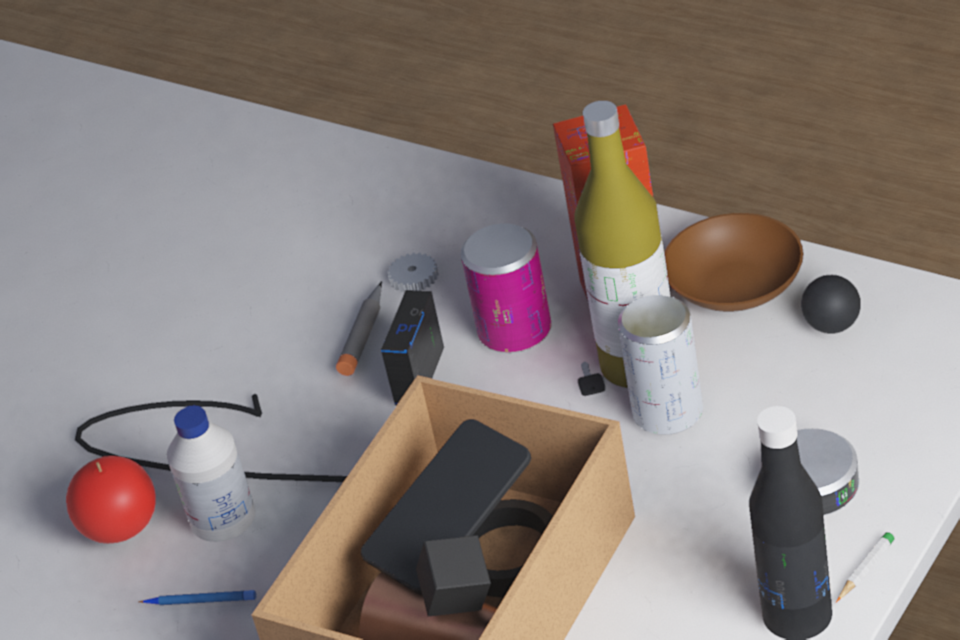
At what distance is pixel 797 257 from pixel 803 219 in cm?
136.9

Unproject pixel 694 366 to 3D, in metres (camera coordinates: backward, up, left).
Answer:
(-2.220, -0.042, -0.196)

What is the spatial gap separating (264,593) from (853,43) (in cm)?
214.9

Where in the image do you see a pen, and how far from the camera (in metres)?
(202, 597), 2.182 metres

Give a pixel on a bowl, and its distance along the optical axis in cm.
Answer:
(733, 261), 241.7 cm

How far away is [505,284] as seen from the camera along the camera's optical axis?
231.0 cm

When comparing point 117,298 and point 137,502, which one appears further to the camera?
point 117,298

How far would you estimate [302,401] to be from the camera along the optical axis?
2.37 m

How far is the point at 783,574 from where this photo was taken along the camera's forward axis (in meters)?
1.99

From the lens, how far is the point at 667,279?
7.446 feet

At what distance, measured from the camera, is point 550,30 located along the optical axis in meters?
4.21

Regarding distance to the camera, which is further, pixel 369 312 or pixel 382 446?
pixel 369 312

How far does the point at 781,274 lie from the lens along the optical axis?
2.38m

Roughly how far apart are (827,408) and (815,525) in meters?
0.30

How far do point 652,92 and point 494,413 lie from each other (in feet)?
6.36

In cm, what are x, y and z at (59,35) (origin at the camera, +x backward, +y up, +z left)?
(-444.9, 52.1, 77.0)

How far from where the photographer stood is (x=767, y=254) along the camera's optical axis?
2.41m

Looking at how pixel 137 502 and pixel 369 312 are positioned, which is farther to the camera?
pixel 369 312

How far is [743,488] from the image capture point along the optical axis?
2187 millimetres
